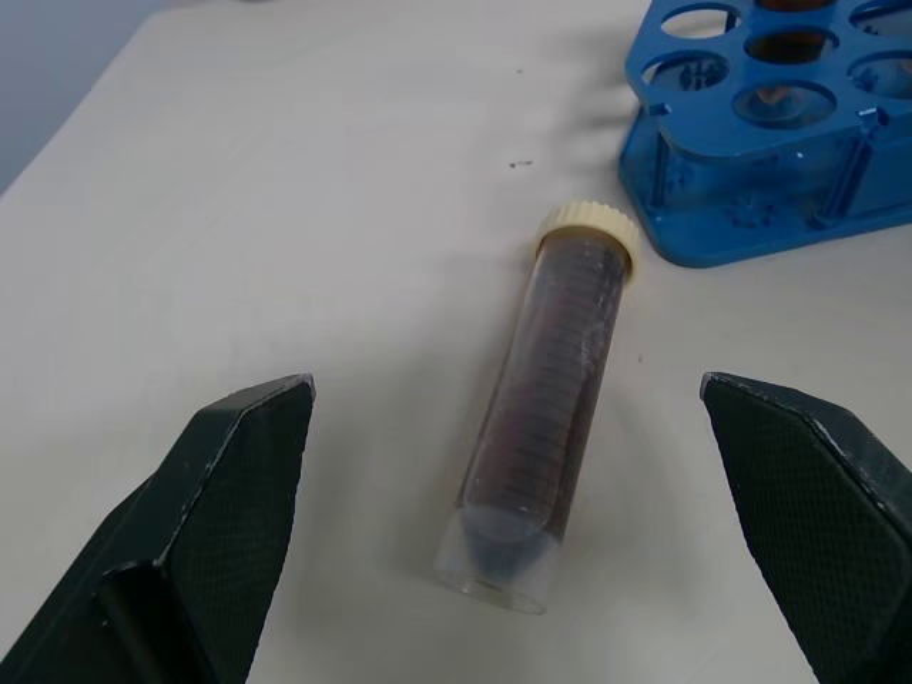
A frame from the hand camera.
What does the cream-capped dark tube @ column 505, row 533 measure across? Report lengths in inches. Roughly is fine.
1 in, roughly.
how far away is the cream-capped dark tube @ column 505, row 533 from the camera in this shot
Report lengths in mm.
Roughly 122 mm from the viewpoint.
